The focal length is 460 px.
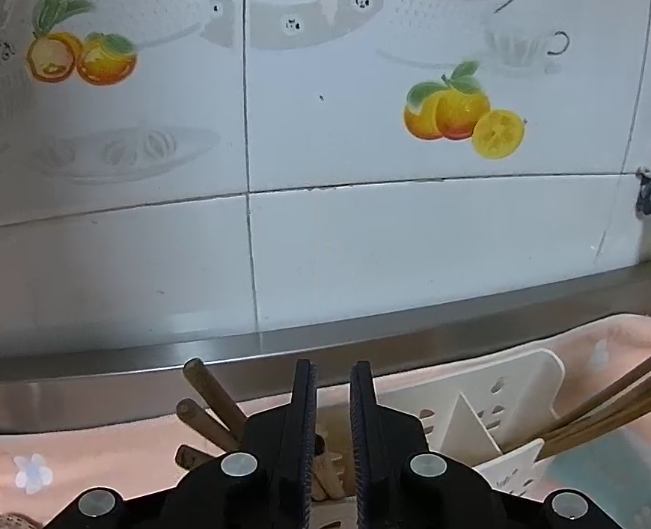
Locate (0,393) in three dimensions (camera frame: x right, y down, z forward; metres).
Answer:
(-0.242, 0.097, 0.272)

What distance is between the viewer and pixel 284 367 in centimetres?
32.5

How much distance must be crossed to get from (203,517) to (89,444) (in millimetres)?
308

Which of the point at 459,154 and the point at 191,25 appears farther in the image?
the point at 459,154

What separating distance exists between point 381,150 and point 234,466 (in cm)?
24.1

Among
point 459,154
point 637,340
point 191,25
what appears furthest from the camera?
point 637,340

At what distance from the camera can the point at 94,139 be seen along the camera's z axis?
23.4 cm

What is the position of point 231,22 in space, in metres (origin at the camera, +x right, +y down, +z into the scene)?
(-0.051, -0.131, 0.222)

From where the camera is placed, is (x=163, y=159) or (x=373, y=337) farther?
(x=373, y=337)

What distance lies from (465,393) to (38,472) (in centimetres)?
34.1

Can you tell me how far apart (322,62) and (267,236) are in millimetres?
115

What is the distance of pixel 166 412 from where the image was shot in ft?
1.034

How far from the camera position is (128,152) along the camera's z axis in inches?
9.60

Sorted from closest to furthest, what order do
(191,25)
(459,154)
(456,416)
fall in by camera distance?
(191,25)
(456,416)
(459,154)

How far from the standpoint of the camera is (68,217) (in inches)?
9.95

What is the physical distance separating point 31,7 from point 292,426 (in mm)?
247

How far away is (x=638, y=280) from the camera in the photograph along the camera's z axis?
0.409m

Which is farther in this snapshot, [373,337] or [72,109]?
[373,337]

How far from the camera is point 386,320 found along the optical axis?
13.86 inches

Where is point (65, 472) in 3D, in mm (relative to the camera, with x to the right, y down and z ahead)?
(-211, 169, 302)

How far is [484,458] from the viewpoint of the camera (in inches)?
10.32

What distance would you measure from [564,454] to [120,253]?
1.331 feet

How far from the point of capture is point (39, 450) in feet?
0.978
